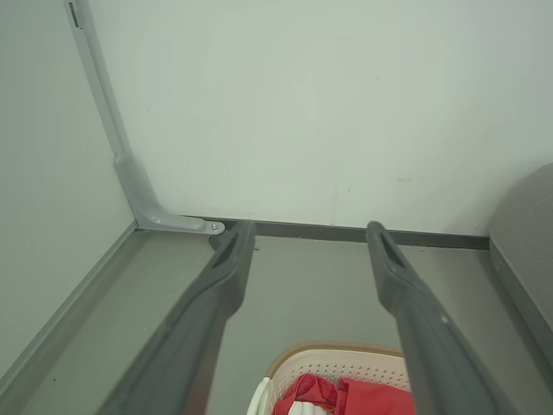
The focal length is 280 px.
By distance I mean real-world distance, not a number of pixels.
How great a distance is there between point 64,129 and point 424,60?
627 millimetres

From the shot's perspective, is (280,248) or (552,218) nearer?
(552,218)

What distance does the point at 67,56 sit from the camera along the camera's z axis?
1.611 ft

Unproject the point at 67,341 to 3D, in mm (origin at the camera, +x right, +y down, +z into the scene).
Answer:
(-370, 237, 509)

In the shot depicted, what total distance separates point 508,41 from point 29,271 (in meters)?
0.859

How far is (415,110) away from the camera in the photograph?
1.719 feet

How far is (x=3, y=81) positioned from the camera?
39.3 centimetres

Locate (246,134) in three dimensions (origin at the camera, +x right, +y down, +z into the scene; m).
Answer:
(-0.063, -0.157, 0.618)

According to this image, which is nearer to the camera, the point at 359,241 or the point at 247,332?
the point at 247,332

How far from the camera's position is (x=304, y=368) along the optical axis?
384 mm

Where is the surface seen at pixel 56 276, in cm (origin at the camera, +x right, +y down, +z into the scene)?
(-37.9, 12.0, 50.6)

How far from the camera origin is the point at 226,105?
586 millimetres

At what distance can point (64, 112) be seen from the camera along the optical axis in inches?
19.65

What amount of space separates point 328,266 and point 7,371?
1.959 ft

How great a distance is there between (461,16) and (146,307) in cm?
76.4

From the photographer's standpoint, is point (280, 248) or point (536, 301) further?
point (280, 248)

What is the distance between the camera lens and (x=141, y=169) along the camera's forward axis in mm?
717

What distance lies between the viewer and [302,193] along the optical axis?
2.279 feet

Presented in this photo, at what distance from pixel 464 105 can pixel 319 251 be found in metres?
0.450

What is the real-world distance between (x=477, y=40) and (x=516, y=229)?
0.394 metres

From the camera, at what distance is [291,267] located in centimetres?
66.8
